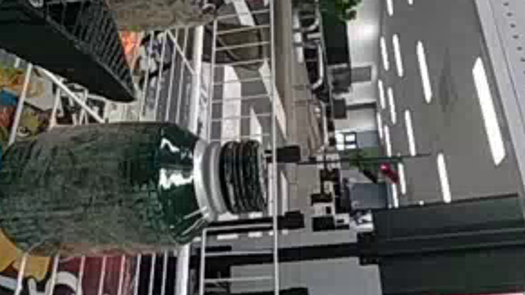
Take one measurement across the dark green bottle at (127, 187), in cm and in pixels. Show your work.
True size ~ 6.4 cm
Edges: (124, 123), (131, 251)
Size in the image = sqrt((131 - 124)**2 + (251 - 123)**2) = 128 px
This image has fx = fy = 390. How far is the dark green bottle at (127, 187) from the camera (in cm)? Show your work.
Depth = focal length * true size / size in the image = 390 * 6.4 / 128 = 19.5 cm
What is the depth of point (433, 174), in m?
6.004
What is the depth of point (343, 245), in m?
1.308
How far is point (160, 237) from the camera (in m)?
0.190
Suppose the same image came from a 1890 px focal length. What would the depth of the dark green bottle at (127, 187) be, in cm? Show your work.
Depth = focal length * true size / size in the image = 1890 * 6.4 / 128 = 94.5 cm
